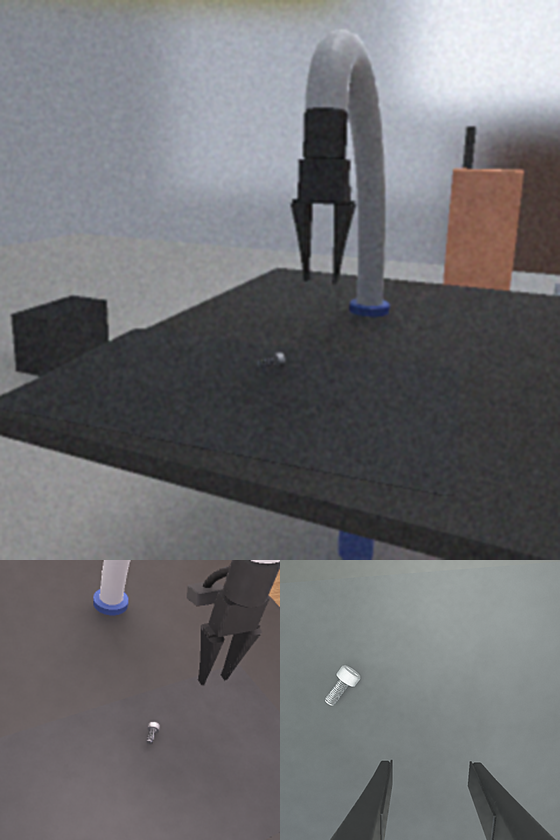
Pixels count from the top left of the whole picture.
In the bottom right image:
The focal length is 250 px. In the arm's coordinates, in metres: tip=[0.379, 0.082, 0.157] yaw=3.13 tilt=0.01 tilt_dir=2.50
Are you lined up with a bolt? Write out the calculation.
Bolt: at (346, 680)
Where the gripper would land: (420, 697)
Gap right in the image ≈ -0.077 m
Gap up in the image ≈ 0.023 m
Image right, in the arm's axes = (cos(yaw), sin(yaw)) = (cos(3.13), sin(3.13)) = (-1.000, 0.012)
Image up, in the arm's axes = (-sin(yaw), cos(yaw)) = (-0.012, -1.000)
Move = gap right × image right + gap up × image up = -0.077 × (-1.000, 0.012) + 0.023 × (-0.012, -1.000) = (0.077, -0.024) m
Target = tip + move = (0.379, 0.082) + (0.077, -0.024) = (0.456, 0.058) m
Distance to move = √(0.077² + (-0.024)²) = 0.081 m
Lined up (within 0.02 m)? 0.081 ≥ 0.02, so no
